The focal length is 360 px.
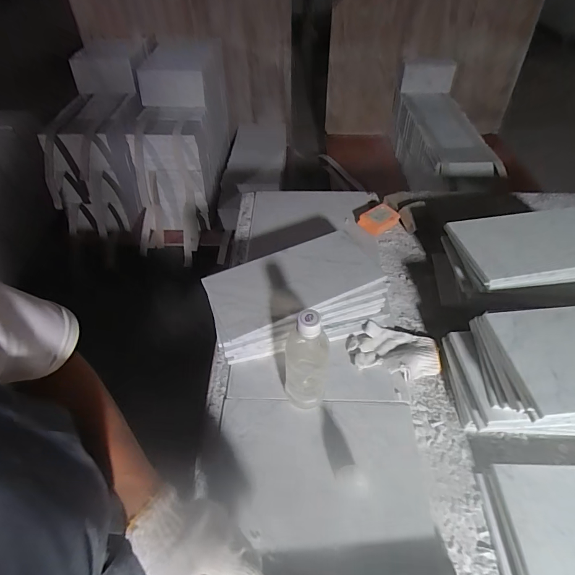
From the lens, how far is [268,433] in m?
0.558

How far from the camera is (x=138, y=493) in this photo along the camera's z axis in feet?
1.152

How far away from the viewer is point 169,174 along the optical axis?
5.609 feet

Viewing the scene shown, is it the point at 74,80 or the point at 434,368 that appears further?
the point at 74,80

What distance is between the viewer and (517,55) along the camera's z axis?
2.090 meters

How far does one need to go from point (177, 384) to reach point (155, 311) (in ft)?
1.415

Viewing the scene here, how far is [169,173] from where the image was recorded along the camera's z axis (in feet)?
5.599

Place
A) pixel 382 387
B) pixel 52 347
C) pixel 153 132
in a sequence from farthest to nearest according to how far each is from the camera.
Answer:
pixel 153 132 > pixel 382 387 > pixel 52 347

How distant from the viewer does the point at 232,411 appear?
58.0cm

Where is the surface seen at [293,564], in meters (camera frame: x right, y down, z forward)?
(0.008, 0.346, 0.445)

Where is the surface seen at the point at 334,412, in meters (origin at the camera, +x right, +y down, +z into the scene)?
(0.076, 0.202, 0.577)

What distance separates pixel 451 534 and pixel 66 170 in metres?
2.002

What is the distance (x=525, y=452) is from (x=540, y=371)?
17.5cm

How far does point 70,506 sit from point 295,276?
0.475 m

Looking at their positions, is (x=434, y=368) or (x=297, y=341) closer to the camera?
(x=297, y=341)

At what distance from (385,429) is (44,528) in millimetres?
461

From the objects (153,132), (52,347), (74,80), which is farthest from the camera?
(74,80)

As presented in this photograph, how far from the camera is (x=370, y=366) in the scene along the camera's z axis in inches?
24.58

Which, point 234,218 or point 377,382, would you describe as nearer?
point 377,382

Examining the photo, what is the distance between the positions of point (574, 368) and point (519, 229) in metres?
0.315

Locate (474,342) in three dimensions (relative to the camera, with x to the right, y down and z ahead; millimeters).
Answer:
(309, 90, 588)

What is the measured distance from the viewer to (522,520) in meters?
0.460

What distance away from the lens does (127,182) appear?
1771 millimetres
